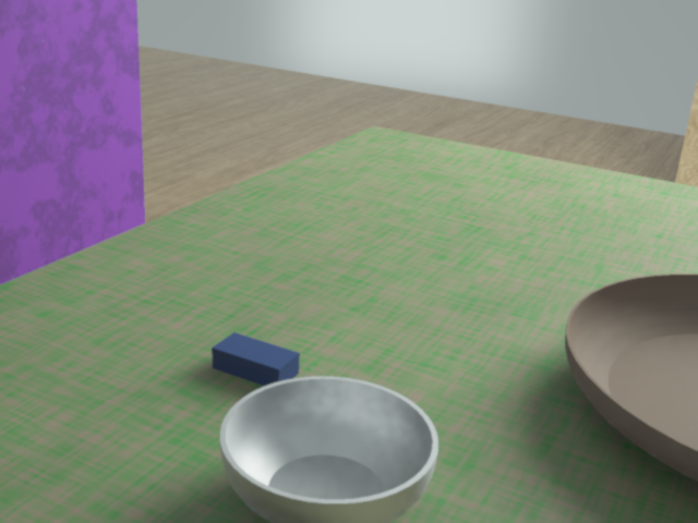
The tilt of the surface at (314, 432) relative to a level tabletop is 42 deg.
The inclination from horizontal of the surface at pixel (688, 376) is 0 deg.
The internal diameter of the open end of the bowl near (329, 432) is 8.0 cm.
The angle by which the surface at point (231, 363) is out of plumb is 0 deg.
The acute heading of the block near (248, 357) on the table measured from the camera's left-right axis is 27 deg.
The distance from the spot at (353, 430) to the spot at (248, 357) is 7.6 cm.
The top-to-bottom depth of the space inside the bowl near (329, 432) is 2.8 cm.
